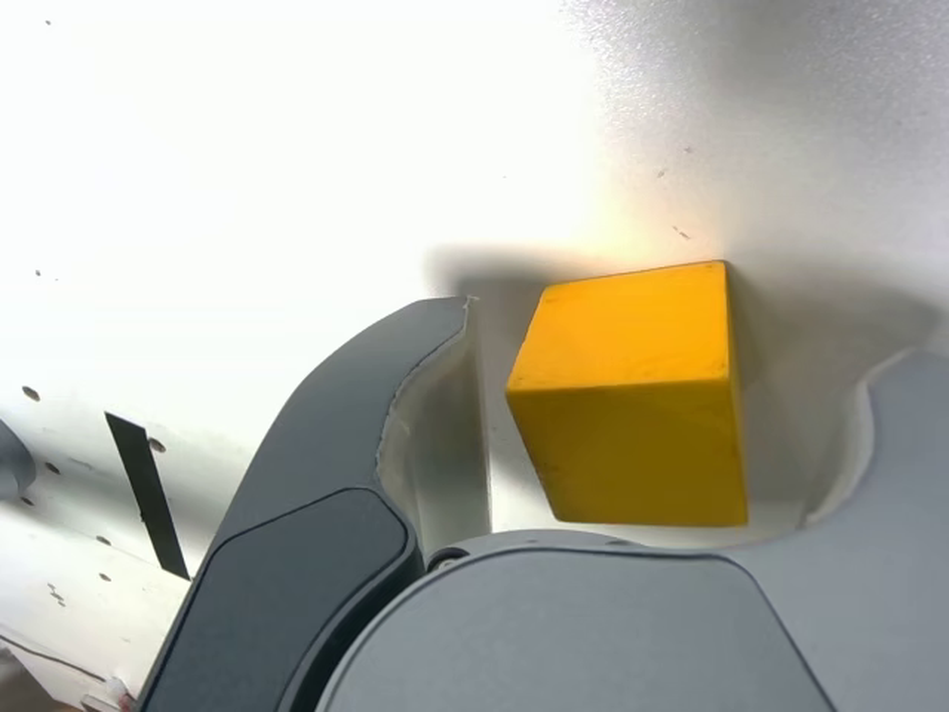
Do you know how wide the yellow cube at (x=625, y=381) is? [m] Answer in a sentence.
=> The yellow cube at (x=625, y=381) is approximately 0.040 m in width.
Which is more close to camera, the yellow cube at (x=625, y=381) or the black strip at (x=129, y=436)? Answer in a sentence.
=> In the depth comparison of the yellow cube at (x=625, y=381) and the black strip at (x=129, y=436), the closer one is the yellow cube.
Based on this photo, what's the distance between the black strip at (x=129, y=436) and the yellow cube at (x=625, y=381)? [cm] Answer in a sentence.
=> From the black strip at (x=129, y=436) to the yellow cube at (x=625, y=381) it is 23.8 cm.
